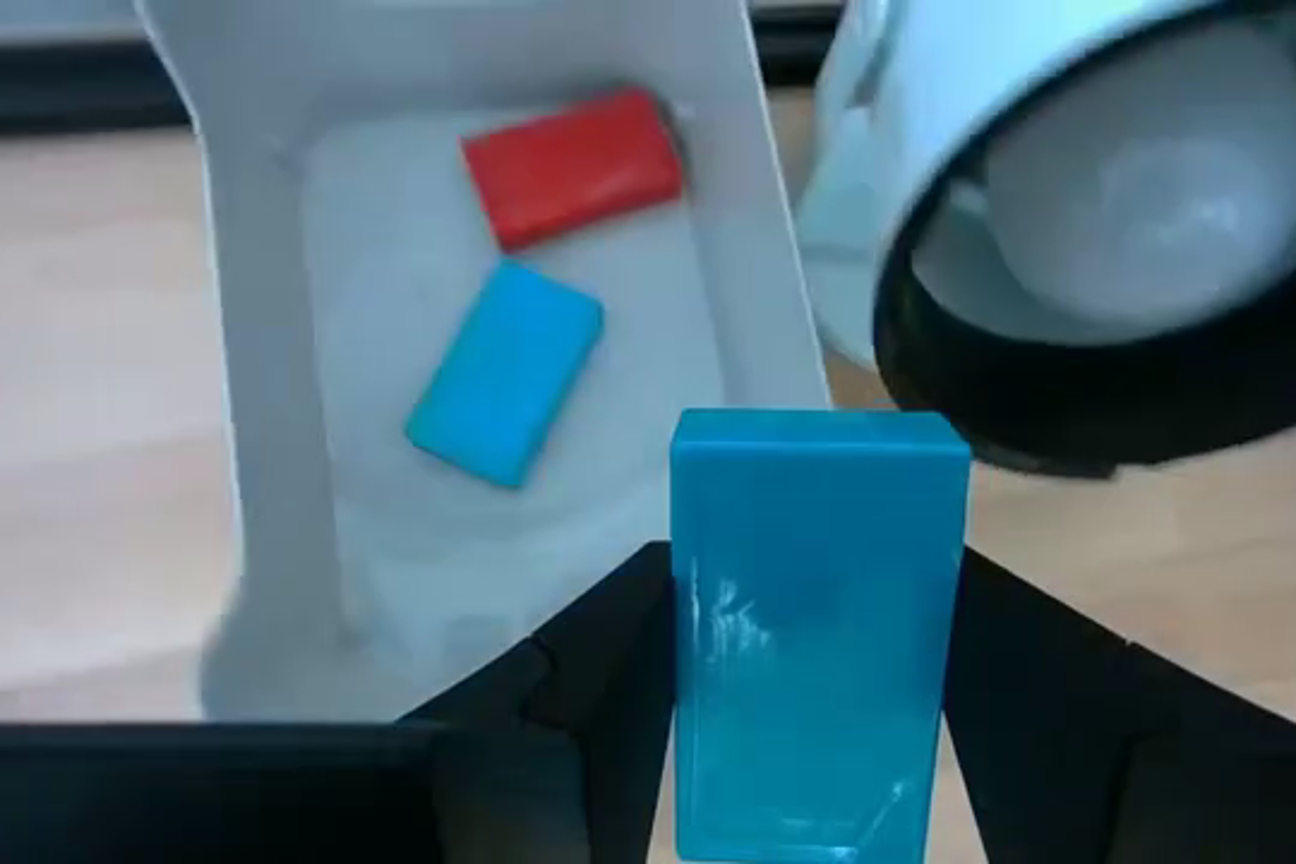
Query: If a pointer moved straight across the picture from left to right, would it pass the blue block seen at (819, 493) before the red block seen at (579, 166)?
Result: no
Query: Sliding the blue block seen at (819, 493) straight sideways in the image until it meets the red block seen at (579, 166), which direction would it travel: left or right?
Result: left
